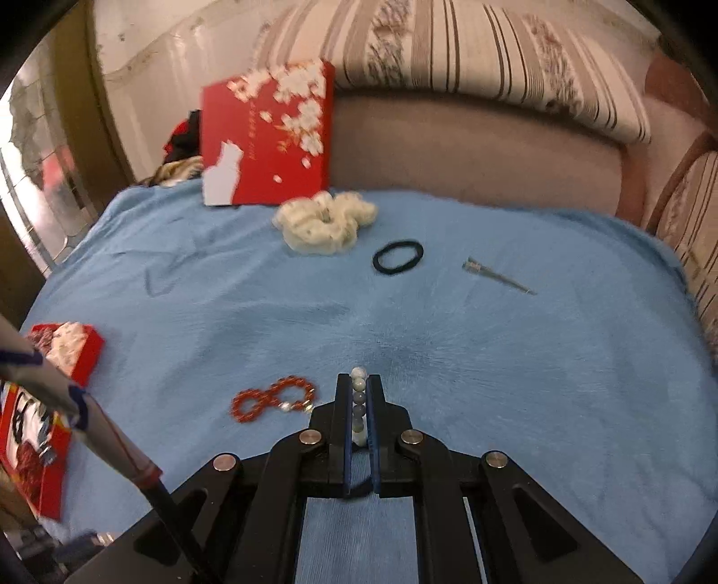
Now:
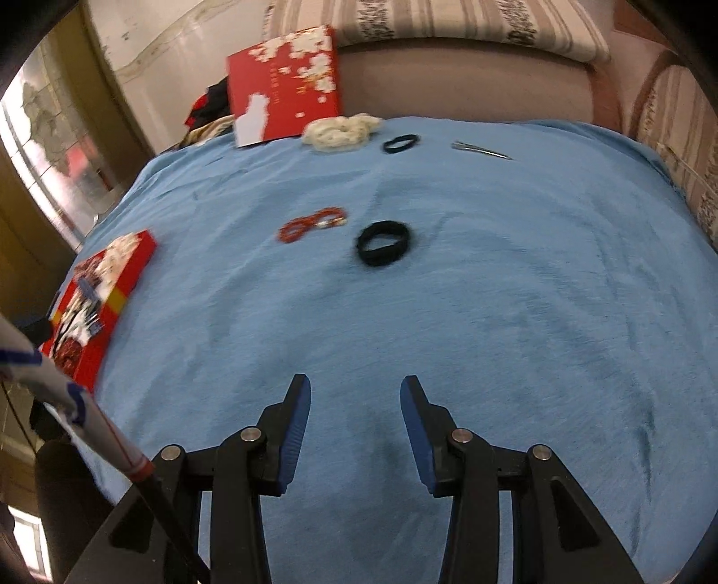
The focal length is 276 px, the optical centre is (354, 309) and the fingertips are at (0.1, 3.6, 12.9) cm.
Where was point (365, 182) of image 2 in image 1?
[345, 333]
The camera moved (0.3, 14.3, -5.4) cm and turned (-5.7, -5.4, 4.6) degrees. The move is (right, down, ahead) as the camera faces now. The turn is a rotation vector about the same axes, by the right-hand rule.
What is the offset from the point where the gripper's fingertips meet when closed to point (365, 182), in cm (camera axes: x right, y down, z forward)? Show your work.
In image 1: (345, 333)
Lens distortion: too large to triangulate
Depth by eye ≈ 29.2 cm
Right of the camera ≈ 1.3 cm
Down from the camera ≈ -14.6 cm
Offset = (right, down, depth) − fingertips = (1.3, -14.6, 29.2) − (0.1, 3.6, 12.9) = (1.2, -18.2, 16.3) cm
Between the fingers? no
